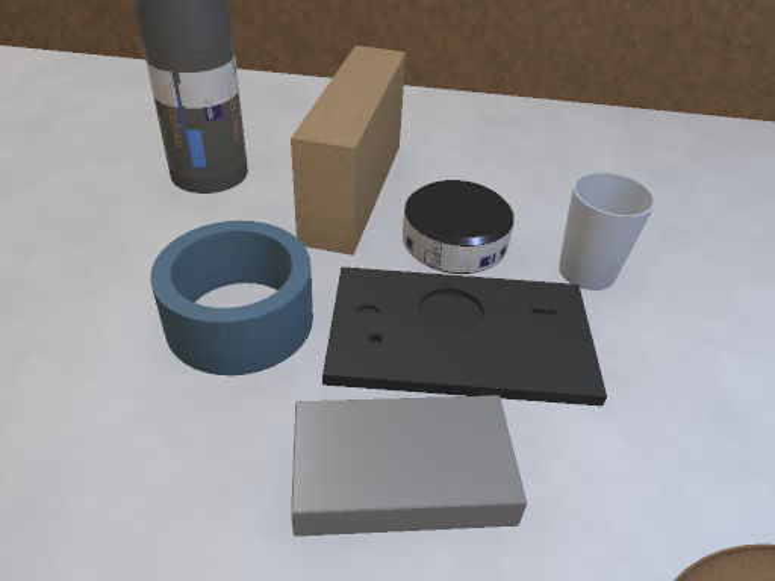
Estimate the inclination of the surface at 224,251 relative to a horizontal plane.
around 90°

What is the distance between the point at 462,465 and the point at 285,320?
around 13.8 centimeters

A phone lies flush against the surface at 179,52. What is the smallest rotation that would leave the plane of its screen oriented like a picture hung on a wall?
around 0°

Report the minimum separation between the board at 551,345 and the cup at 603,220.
around 0.8 centimeters

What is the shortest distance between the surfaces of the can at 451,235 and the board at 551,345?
around 0.9 centimeters

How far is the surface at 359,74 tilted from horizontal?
around 0°

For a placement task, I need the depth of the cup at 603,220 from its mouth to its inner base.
around 7.1 centimeters

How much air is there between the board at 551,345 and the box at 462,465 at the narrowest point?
around 1.7 centimeters

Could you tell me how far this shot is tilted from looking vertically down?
around 48°

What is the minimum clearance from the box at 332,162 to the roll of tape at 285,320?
around 3.9 centimeters

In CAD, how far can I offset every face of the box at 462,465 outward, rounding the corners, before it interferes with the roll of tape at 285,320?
around 4.9 centimeters

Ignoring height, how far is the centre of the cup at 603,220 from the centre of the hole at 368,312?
around 18.1 centimeters

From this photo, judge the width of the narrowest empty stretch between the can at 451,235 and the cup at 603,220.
around 3.8 centimeters

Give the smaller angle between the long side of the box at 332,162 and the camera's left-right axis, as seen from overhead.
around 77°

